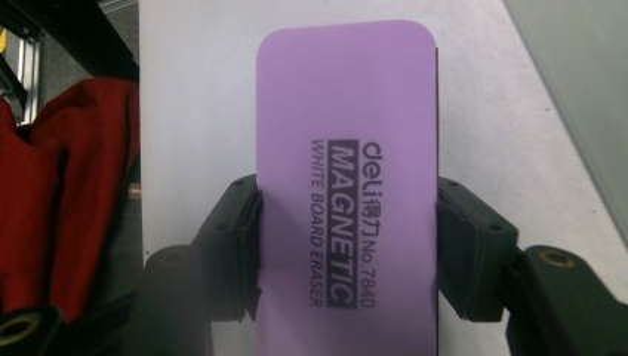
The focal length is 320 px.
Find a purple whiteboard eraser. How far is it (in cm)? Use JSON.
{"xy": [347, 162], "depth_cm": 7.8}
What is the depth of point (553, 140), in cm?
12.7
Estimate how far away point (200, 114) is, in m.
0.158
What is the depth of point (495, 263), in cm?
6.7
